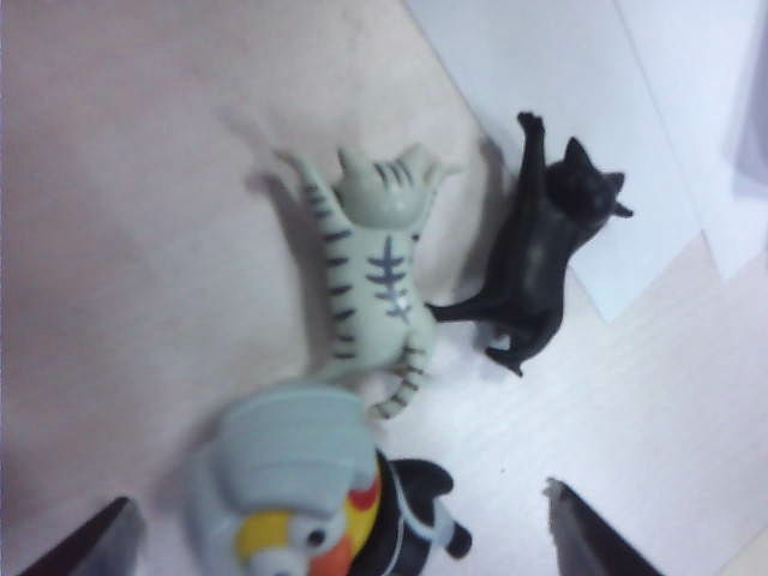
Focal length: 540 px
<question>Reading this image like a line of Arabic text, which would you reach first, the black doll at 546,270 or the striped whitish-grey doll at 373,270? Format: JSON</question>
<answer>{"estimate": "the black doll"}</answer>
<question>Which side of the image, right or left, is farther from the black doll at 546,270? Format: JSON</question>
<answer>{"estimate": "left"}</answer>
